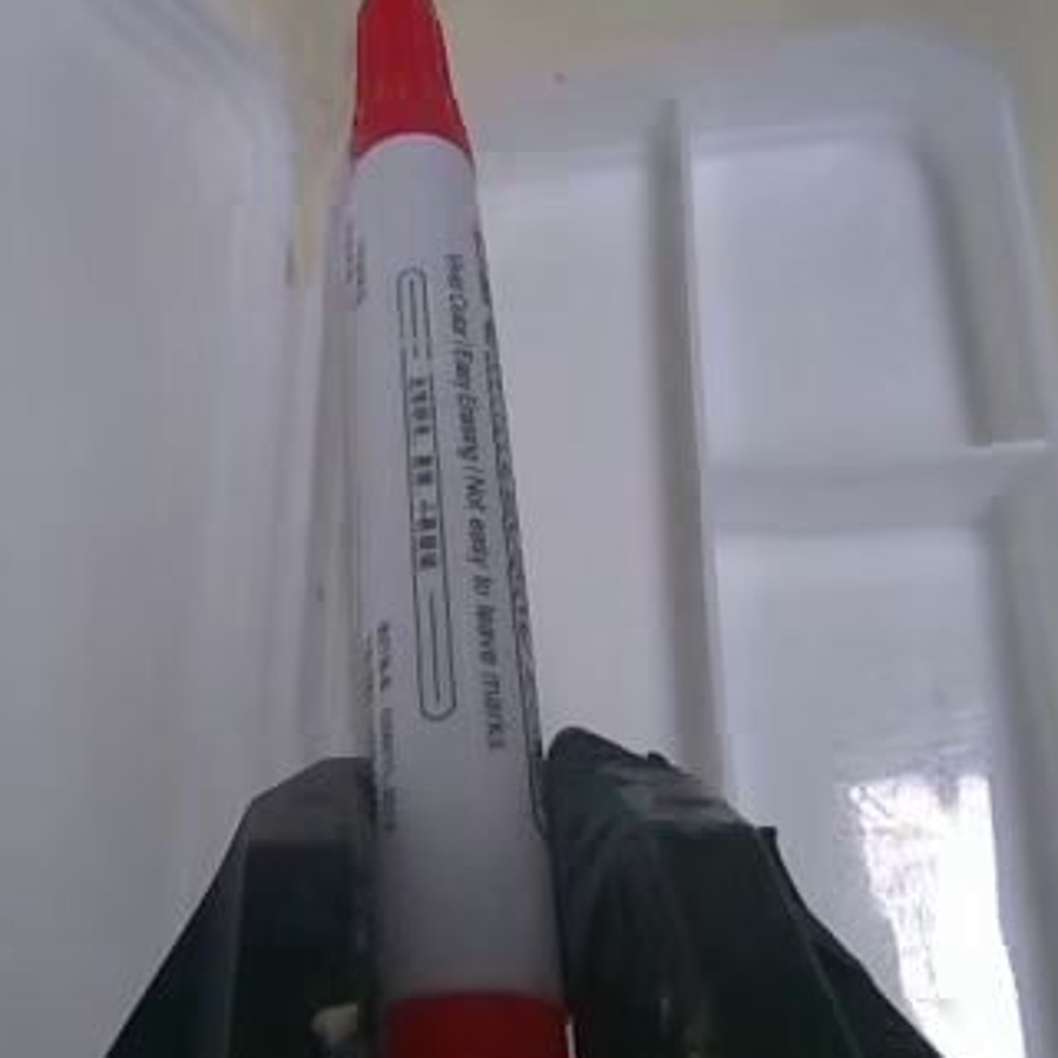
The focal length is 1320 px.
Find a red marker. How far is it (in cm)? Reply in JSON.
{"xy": [441, 550], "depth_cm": 10.4}
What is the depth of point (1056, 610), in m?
0.15
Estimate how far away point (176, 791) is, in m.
0.15
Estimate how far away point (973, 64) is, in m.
0.18
